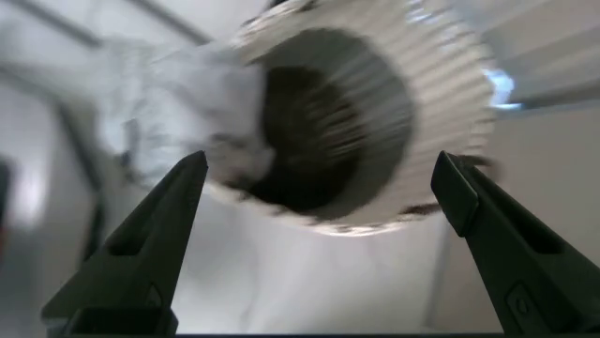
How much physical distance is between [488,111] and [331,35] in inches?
11.88

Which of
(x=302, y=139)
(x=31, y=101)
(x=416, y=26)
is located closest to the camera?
(x=416, y=26)

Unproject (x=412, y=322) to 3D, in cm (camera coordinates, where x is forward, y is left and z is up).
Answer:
(97.5, -37.2, -50.1)

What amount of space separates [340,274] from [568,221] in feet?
2.09

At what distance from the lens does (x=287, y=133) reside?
80.9 cm

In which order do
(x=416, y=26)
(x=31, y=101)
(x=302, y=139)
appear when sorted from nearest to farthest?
(x=416, y=26) → (x=31, y=101) → (x=302, y=139)

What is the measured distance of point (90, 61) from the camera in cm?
63.6

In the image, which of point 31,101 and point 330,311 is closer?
point 31,101

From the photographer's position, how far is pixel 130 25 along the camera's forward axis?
674 millimetres

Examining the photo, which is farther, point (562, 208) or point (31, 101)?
point (562, 208)

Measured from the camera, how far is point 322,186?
2.487 ft

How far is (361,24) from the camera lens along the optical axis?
52.3 cm

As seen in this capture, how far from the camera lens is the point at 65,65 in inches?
24.15

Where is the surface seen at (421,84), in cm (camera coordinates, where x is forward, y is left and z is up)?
(60.3, -24.8, 16.7)

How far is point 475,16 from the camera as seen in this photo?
1.04 m

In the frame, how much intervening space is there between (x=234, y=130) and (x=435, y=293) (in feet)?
3.17

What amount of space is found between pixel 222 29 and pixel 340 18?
394 millimetres

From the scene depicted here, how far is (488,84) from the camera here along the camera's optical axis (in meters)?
0.51

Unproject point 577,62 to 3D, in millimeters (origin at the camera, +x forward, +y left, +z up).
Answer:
(1089, -1022, 387)

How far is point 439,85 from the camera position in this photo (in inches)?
22.80

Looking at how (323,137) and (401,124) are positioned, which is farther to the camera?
(323,137)

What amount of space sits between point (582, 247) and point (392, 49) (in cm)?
72.3

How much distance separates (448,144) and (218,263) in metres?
0.55
